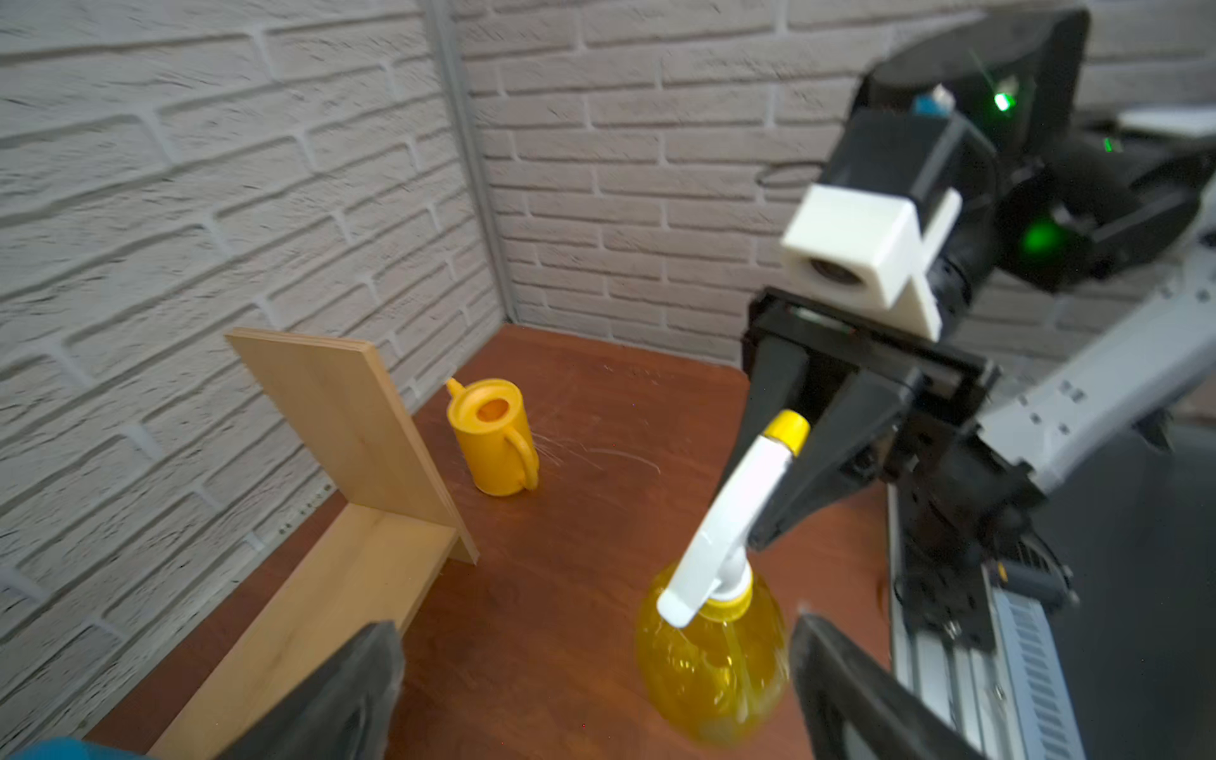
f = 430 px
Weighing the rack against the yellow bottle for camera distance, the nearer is the yellow bottle.
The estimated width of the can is 3.5in.
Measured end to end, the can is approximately 5.8in.
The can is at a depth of 20.5in.
